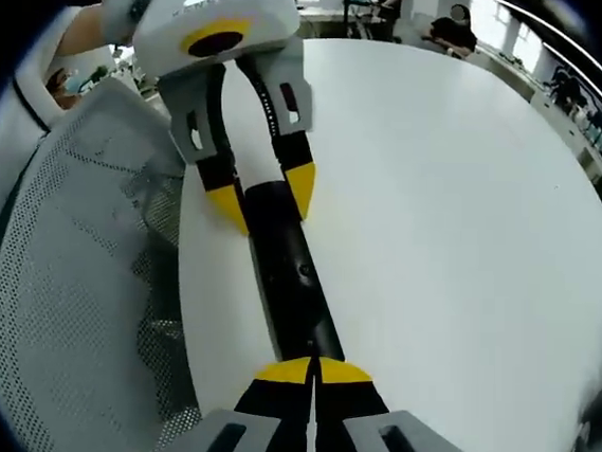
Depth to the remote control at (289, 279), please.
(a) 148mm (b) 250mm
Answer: a
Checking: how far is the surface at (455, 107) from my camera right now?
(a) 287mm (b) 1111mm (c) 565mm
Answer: a
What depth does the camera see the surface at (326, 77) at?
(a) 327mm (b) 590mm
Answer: a
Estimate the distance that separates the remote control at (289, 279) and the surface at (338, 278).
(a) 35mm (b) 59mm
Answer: a
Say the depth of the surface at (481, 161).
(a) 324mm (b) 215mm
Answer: b
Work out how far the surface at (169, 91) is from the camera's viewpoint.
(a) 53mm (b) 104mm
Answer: b
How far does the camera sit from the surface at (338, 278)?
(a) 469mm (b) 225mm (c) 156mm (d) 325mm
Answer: c
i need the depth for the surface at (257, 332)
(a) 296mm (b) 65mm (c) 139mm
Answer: c
